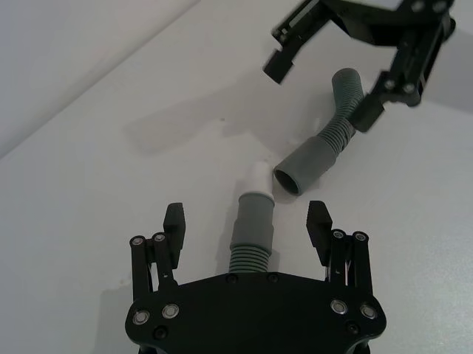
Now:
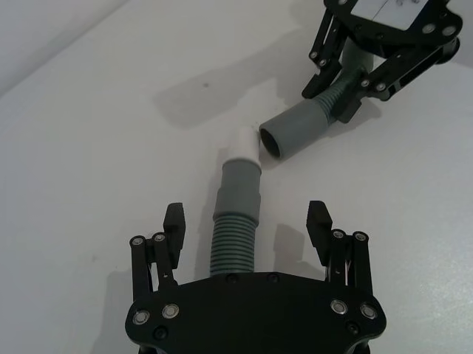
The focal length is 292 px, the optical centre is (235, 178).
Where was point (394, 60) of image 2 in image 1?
moved
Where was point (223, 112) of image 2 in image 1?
[239, 145]
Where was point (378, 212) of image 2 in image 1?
[385, 244]
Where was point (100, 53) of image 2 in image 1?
[125, 87]
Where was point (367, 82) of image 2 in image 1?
moved
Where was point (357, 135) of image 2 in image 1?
[366, 168]
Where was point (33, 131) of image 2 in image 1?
[65, 160]
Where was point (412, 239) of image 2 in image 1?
[418, 271]
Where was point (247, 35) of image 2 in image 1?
[261, 70]
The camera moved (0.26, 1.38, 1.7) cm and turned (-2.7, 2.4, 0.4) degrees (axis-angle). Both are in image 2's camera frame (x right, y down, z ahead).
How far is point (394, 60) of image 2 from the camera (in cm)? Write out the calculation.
Match in image 1: it moved, so can't triangulate
Depth by eye ~ 19.4 cm
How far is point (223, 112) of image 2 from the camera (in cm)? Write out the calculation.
Match in image 1: (239, 145)
Lens distortion: small
Without the rotation = (239, 145) rotated by (2.7, -2.4, -0.4) degrees = (226, 131)
Disparity in y = 131 - 112 = 19 px
Pixels from centre = 131 - 178 = -47 px
Depth = (focal length * move down - pixels from centre * move ahead) / disparity = (292 * 1.38 - (-47) * 1.7) / 19 = (402.96 - (-79.9)) / 19 = 482.86 / 19 = 25.4 cm
